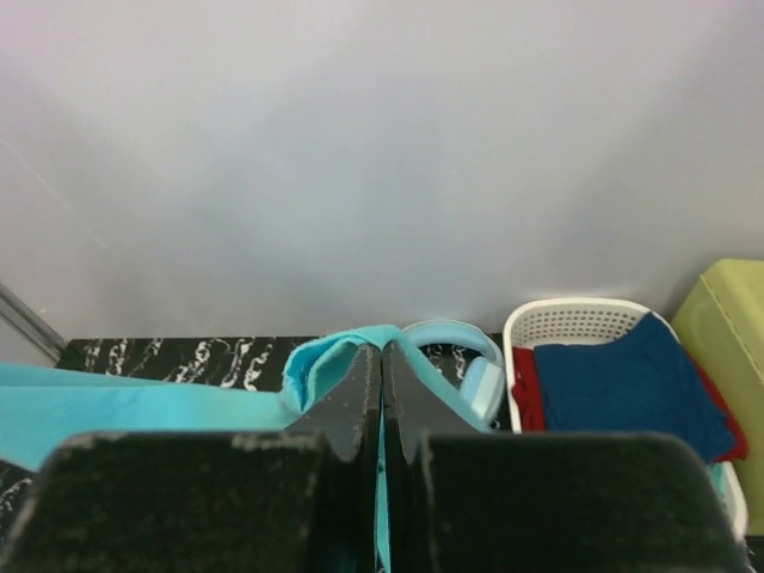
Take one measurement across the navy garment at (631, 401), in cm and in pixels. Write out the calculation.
Actual size ≈ 19.5 cm
Endpoints: (547, 426), (700, 382)
Apparent size = √((700 - 547)² + (426 - 382)²) = 159 px
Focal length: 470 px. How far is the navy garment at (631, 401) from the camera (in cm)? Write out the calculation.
Distance from the camera = focal length × actual size / apparent size = 470 × 19.5 / 159 = 57.6 cm
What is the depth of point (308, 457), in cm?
3.5
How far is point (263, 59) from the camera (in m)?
0.462
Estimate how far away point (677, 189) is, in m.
0.556
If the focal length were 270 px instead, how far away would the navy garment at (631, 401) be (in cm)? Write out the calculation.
Distance from the camera = focal length × actual size / apparent size = 270 × 19.5 / 159 = 33.1 cm
